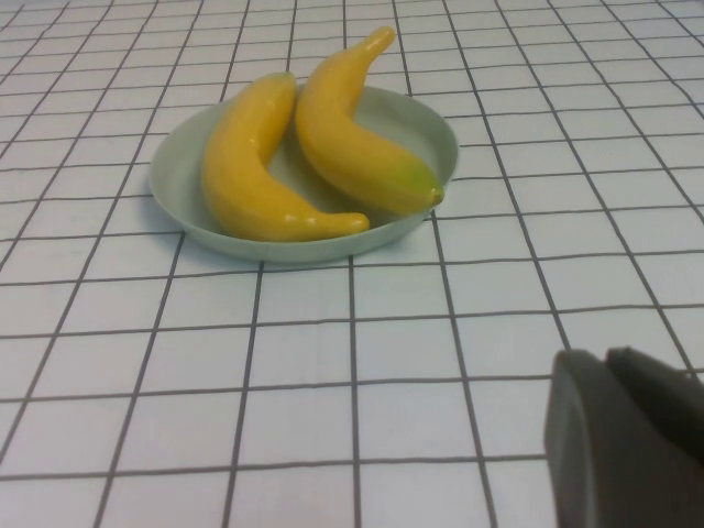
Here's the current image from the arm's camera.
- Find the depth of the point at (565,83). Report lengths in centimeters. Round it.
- Approximately 53 cm
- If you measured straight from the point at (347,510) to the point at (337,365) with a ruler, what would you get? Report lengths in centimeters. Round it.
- Approximately 7 cm
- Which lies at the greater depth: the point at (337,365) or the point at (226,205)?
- The point at (226,205)
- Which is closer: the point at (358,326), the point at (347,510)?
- The point at (347,510)
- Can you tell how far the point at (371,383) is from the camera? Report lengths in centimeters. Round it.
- Approximately 30 cm
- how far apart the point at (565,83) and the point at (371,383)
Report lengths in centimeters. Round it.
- Approximately 35 cm
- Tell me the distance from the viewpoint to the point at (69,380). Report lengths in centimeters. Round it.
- Approximately 31 cm
